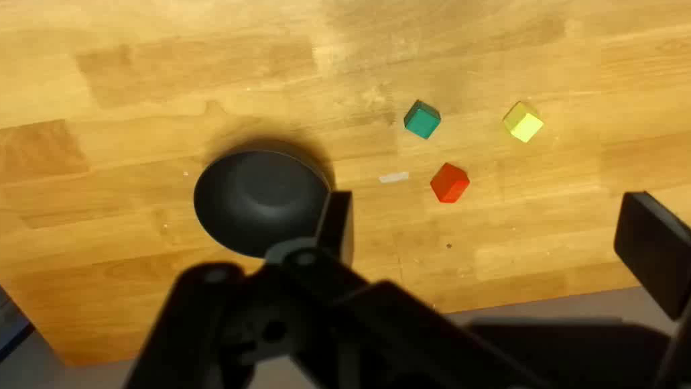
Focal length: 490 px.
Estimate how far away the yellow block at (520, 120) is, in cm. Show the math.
Actual size: about 4.4 cm
Opposite edges: (510, 110), (535, 134)
Size in the image = sqrt((535 - 510)^2 + (134 - 110)^2) = 35 px
Depth = focal length * actual size / size in the image = 490 * 4.4 / 35 = 61.6 cm
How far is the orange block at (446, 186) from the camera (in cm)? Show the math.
Actual size: about 5.0 cm
Opposite edges: (437, 198), (460, 169)
Size in the image = sqrt((460 - 437)^2 + (198 - 169)^2) = 37 px
Depth = focal length * actual size / size in the image = 490 * 5.0 / 37 = 66.2 cm
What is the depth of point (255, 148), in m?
0.606
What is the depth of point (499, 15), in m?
0.564
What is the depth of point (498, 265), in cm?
77.2
